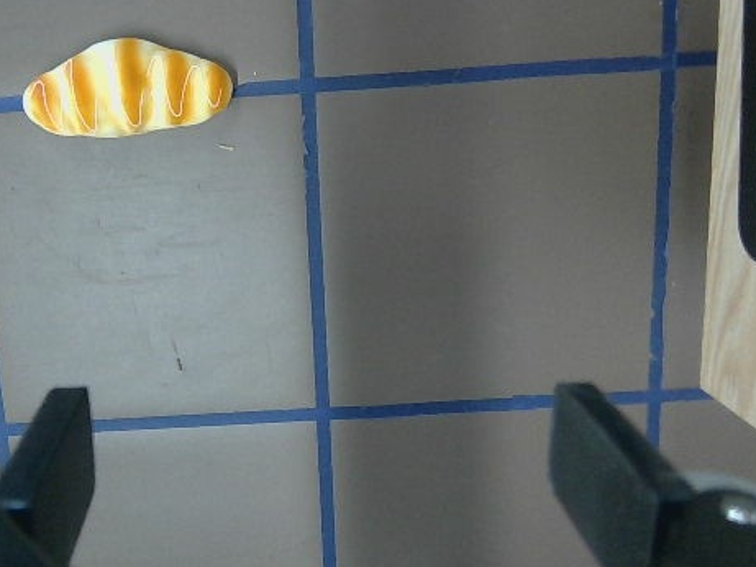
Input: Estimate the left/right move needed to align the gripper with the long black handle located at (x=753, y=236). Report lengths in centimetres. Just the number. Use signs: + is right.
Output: 22.2
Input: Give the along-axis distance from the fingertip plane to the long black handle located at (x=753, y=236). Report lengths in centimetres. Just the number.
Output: 22.2
